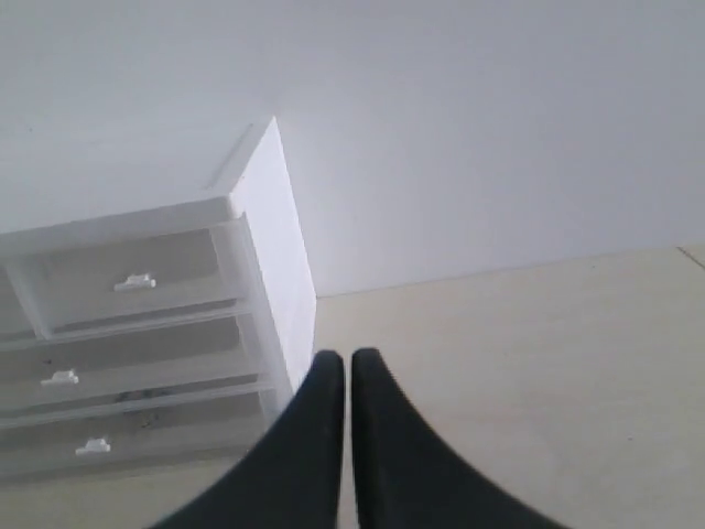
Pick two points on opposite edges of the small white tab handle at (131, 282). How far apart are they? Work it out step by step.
Actual span ≈ 3.1 cm
Edges: (115, 284), (155, 280)
Apparent span = √((155 − 115)² + (284 − 280)²) = 40 px
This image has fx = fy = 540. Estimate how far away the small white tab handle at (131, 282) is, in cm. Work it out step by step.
Distance from the camera = focal length × actual span ÷ apparent span = 540 × 3.1 ÷ 40 = 41.9 cm
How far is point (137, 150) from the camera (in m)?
0.550
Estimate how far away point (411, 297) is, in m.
0.669
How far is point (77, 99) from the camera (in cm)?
59.1
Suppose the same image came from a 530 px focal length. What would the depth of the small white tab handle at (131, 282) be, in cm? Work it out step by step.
Distance from the camera = focal length × actual span ÷ apparent span = 530 × 3.1 ÷ 40 = 41.1 cm
